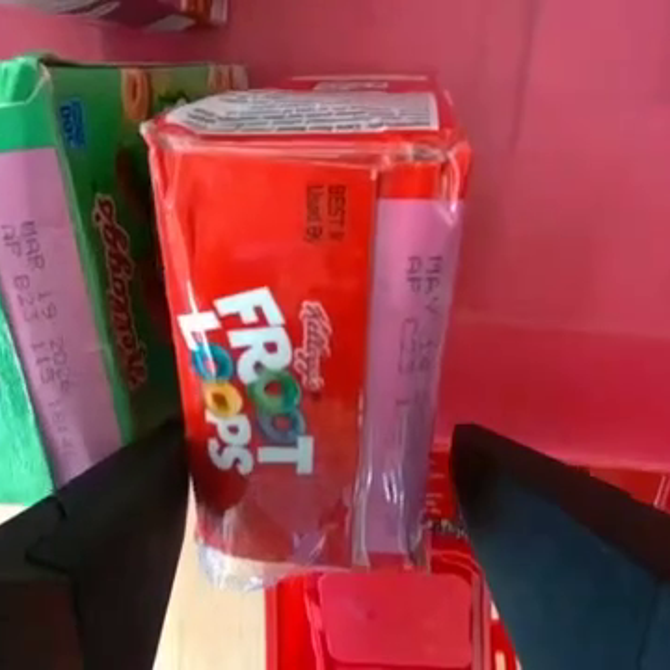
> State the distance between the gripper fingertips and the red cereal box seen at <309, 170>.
It measures 2 inches.
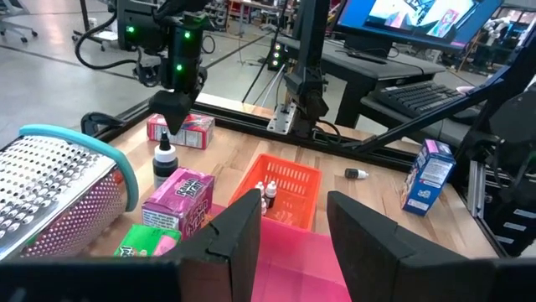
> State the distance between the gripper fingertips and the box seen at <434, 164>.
It measures 17 inches.
